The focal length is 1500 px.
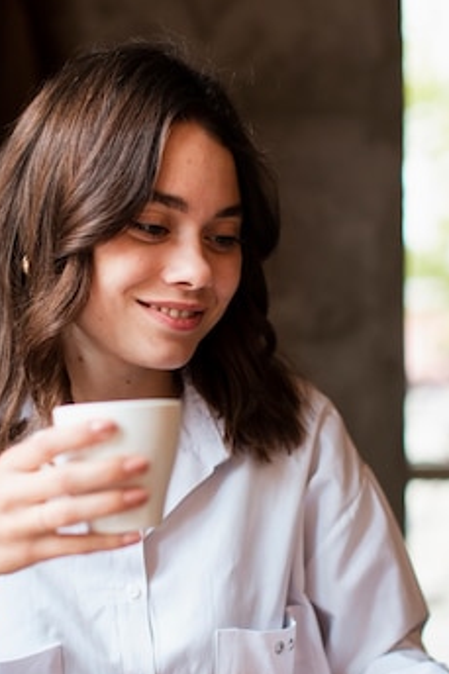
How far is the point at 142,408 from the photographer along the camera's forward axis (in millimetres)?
1024

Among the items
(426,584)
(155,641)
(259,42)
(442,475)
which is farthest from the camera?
(426,584)

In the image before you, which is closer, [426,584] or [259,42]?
[259,42]

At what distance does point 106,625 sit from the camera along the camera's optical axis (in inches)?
61.6

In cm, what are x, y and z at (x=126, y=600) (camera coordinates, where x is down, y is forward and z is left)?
(28, 157, 10)

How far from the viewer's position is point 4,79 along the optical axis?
288 centimetres

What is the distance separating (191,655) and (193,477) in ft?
0.68

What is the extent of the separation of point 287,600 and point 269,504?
0.36 feet

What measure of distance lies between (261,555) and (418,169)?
388 centimetres

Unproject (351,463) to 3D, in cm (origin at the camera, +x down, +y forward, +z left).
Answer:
(15, 177, -15)

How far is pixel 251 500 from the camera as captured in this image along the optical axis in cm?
169

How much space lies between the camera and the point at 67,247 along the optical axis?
5.31ft

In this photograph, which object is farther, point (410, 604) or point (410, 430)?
point (410, 430)

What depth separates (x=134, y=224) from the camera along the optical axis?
5.26 feet

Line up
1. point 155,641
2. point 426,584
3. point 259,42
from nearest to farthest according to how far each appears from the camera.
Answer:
point 155,641 → point 259,42 → point 426,584

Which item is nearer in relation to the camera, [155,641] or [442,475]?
[155,641]

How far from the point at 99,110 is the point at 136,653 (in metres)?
0.59

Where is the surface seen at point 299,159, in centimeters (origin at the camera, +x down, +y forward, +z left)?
(-36, 307, -15)

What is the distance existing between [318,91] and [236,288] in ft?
4.72

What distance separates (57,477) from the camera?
1.04 meters

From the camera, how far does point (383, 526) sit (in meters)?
1.73

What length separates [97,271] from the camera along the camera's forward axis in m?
1.63

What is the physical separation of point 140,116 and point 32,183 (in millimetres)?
151
